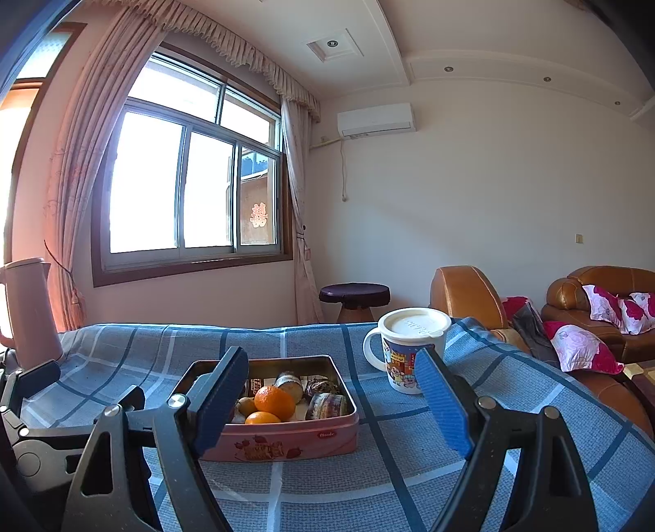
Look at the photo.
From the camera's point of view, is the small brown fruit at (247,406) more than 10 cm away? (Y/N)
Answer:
Y.
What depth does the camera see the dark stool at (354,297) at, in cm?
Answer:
199.2 cm.
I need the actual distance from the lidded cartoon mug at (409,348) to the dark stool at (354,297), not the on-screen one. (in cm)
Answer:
170.9 cm.
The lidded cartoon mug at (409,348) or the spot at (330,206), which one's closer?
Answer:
The lidded cartoon mug at (409,348).
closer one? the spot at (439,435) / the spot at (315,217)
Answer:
The spot at (439,435).
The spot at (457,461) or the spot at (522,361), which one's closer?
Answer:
The spot at (457,461).
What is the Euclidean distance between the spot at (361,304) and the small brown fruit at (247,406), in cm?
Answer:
180.8 cm.
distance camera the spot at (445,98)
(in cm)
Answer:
193.2 cm.
